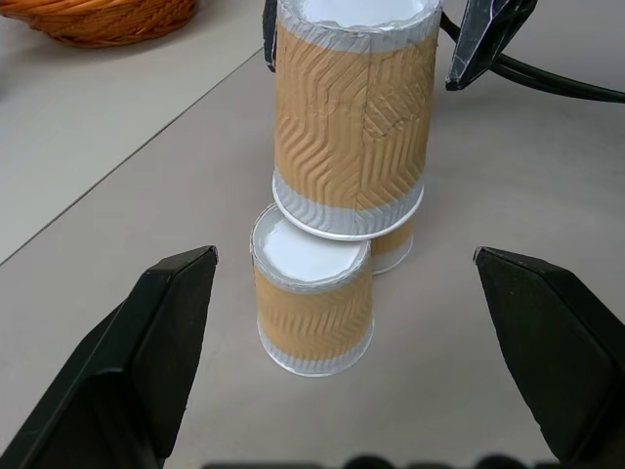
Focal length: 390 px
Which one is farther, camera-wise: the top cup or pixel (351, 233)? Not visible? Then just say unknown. pixel (351, 233)
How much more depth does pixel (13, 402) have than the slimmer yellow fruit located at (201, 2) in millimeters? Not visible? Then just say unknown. unknown
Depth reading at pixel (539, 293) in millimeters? 75
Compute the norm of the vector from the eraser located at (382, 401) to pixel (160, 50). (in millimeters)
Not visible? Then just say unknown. unknown
